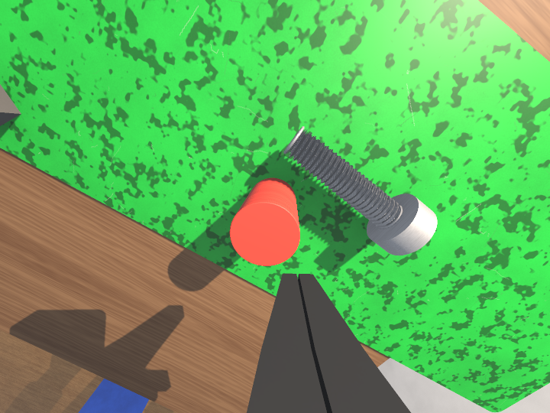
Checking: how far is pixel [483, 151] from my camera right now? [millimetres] 139 mm
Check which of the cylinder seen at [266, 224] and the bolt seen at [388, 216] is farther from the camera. the bolt
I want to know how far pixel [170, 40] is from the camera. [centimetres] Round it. 13 cm
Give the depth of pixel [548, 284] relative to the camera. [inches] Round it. 7 in
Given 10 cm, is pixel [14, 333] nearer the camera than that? no
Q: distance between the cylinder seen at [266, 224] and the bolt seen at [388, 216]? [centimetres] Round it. 8 cm
